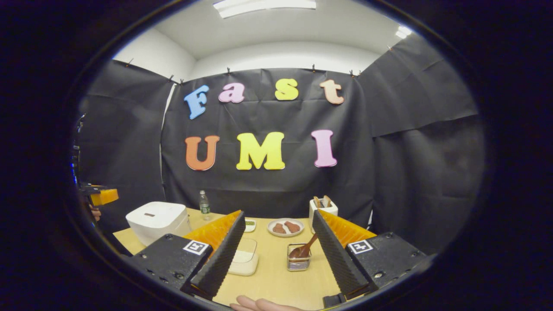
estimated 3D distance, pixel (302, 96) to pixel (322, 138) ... 17 inches
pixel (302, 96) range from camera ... 41 inches
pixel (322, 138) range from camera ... 38 inches
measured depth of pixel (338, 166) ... 37 inches
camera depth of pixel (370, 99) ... 35 inches
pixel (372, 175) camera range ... 36 inches
